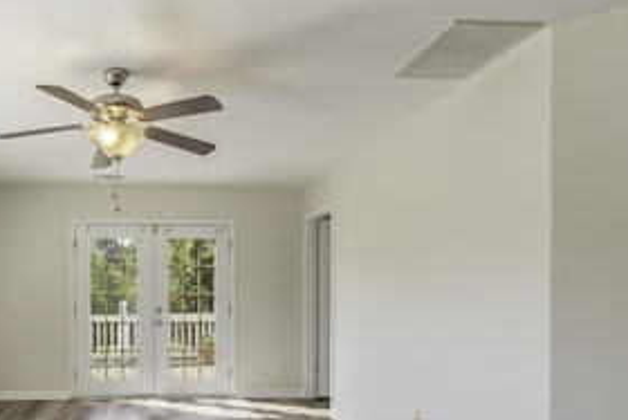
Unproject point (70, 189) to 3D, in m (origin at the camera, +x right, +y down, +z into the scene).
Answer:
(-2.76, -0.26, 5.40)

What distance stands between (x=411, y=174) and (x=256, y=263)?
8.19ft

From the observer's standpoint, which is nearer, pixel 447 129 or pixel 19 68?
pixel 19 68

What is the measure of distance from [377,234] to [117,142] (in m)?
2.49

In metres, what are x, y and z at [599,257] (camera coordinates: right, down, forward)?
(1.16, 0.25, 2.71)

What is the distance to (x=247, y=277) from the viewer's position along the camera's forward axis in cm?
596

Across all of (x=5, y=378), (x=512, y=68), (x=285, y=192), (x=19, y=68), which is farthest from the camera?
(x=285, y=192)

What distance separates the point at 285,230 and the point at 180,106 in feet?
12.4

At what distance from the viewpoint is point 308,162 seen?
17.1 ft

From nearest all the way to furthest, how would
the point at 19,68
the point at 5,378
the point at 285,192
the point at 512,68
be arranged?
1. the point at 19,68
2. the point at 512,68
3. the point at 5,378
4. the point at 285,192

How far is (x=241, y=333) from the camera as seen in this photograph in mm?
5845

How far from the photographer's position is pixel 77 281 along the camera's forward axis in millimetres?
5295

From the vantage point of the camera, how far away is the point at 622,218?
2.70 m

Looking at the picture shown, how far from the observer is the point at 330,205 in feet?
18.1

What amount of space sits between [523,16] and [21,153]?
359cm

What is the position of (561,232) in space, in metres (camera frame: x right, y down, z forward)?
(1.03, 0.14, 2.76)

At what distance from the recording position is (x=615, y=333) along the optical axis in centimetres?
264

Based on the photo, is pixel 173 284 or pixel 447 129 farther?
pixel 173 284

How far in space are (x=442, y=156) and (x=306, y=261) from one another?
2.76 m

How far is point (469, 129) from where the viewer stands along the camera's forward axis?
345 cm

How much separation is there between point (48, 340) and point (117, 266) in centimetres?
117

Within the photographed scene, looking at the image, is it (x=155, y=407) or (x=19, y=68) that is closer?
(x=19, y=68)

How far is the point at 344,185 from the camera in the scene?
17.1 ft
